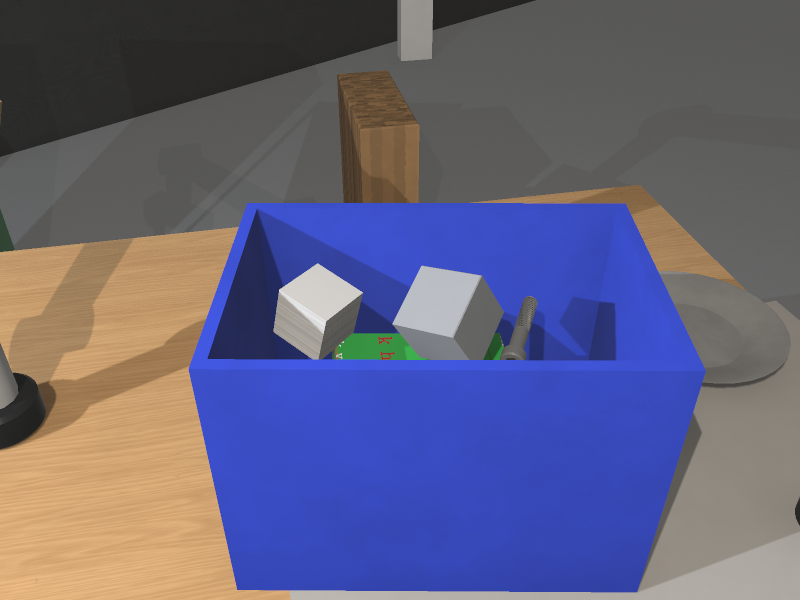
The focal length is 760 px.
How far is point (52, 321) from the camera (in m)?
0.839
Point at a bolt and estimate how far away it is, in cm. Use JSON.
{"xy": [520, 331], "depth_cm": 57.2}
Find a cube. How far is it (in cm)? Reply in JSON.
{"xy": [449, 315], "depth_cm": 50.9}
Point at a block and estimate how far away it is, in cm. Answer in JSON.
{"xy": [317, 312], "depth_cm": 52.4}
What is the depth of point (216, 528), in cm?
61.5
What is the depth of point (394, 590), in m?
0.568
